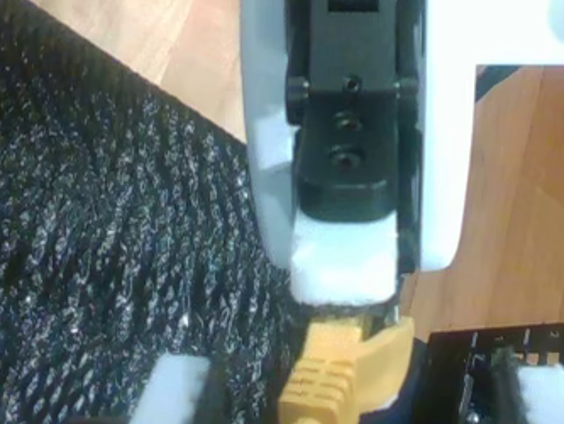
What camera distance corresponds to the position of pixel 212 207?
1.836ft

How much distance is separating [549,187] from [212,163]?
1854 millimetres

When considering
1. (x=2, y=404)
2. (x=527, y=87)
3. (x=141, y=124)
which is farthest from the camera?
(x=527, y=87)

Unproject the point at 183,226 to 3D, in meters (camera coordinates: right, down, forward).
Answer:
(-0.051, 0.007, 0.546)

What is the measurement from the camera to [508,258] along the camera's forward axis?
2186 mm

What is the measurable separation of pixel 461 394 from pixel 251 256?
22.5 cm

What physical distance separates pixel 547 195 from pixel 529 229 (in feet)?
0.354

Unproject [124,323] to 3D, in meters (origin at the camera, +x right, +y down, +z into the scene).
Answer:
(-0.077, 0.054, 0.518)

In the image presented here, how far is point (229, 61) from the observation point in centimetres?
72.6

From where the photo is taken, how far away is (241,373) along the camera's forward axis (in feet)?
1.822

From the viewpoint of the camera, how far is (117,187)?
1.726 feet

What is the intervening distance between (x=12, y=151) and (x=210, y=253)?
11.7 centimetres

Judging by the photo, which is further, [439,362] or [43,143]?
[439,362]

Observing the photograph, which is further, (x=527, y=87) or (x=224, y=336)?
(x=527, y=87)

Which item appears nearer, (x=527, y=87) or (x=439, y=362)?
(x=439, y=362)

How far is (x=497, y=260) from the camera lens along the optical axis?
2163 millimetres

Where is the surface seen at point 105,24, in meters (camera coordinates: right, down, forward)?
(-0.112, -0.120, 0.668)

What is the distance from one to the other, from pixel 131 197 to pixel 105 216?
0.058ft

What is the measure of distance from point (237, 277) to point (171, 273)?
1.61 inches

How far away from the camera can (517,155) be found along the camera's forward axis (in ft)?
7.369

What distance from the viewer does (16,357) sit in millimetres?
484

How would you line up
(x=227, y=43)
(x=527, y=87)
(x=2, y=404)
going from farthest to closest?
1. (x=527, y=87)
2. (x=227, y=43)
3. (x=2, y=404)

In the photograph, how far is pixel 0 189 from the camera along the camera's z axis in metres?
0.488
